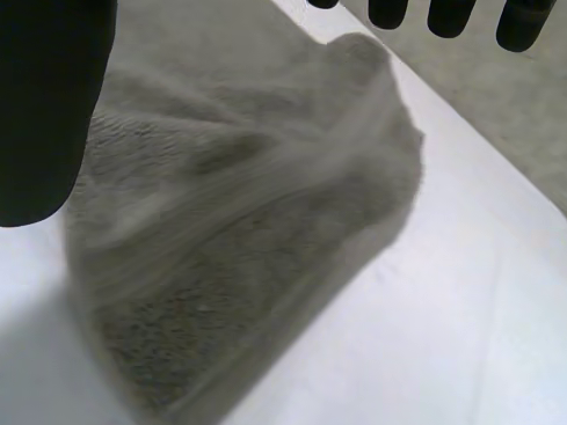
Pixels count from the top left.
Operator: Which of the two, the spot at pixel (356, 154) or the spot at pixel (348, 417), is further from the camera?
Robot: spot at pixel (356, 154)
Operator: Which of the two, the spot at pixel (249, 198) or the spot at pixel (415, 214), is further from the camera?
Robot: spot at pixel (415, 214)
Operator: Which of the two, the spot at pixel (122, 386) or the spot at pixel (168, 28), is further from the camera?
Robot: spot at pixel (168, 28)
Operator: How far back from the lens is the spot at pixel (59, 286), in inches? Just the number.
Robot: 7.8
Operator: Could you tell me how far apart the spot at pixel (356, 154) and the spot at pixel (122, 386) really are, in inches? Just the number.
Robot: 10.6
